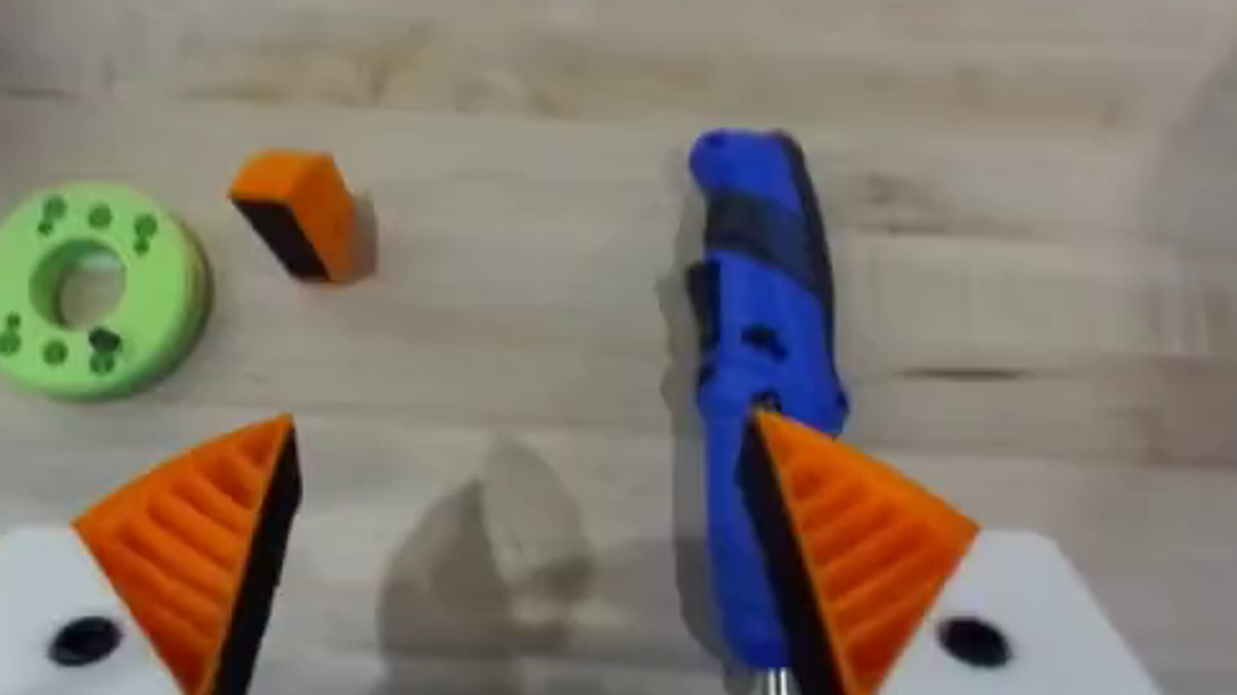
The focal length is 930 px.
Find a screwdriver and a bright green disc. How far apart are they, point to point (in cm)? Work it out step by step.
Screwdriver: at (759, 283), depth ≈ 33.7 cm
Bright green disc: at (85, 220), depth ≈ 36.8 cm
Offset in the image plane ≈ 26.0 cm
Depth offset = 36.8 - 33.7 = 3.1 cm
Straight-line distance = √(offset in the image plane² + depth offset²) = √(26.0² + 3.1²) = 26.2 cm
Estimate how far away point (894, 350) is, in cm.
36.9
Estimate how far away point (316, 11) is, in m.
0.410
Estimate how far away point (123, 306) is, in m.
0.360
